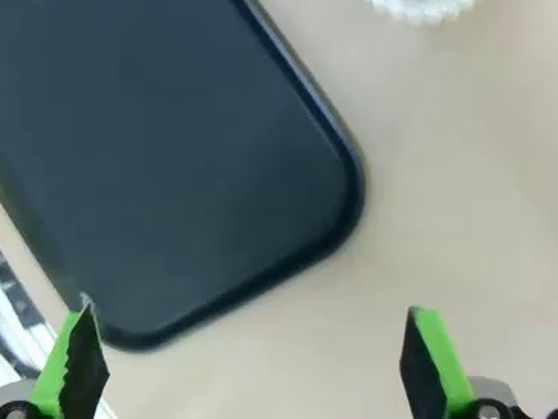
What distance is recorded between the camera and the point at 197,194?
15.15 inches

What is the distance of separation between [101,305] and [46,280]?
0.06 meters

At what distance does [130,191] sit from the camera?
39.8 cm

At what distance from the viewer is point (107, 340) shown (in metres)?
0.43

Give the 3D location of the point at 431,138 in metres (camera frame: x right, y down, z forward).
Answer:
(0.097, -0.044, 0.340)

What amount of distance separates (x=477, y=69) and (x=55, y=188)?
0.32 metres

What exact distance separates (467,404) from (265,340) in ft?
1.04

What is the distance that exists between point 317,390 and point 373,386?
0.142 feet

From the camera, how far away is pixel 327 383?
0.40 metres

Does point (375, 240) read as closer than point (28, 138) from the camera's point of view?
Yes

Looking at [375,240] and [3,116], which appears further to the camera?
[3,116]

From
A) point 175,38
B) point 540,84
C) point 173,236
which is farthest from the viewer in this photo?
point 173,236

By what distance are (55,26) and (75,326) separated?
32.6 centimetres

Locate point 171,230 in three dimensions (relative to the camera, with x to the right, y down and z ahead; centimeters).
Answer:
(-7.7, 1.5, 39.7)

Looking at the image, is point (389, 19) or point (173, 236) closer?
point (389, 19)

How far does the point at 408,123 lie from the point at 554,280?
0.481 feet

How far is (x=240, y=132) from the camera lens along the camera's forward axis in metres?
0.37

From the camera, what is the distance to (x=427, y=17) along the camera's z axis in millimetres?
320

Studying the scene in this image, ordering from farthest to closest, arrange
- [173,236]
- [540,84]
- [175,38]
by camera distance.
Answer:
1. [173,236]
2. [175,38]
3. [540,84]

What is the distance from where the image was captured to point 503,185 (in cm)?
33.6

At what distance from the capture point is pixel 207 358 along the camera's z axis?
42.3cm

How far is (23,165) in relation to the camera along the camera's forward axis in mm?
417

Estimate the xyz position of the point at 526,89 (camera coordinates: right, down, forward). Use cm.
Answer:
(15.5, -7.2, 31.7)
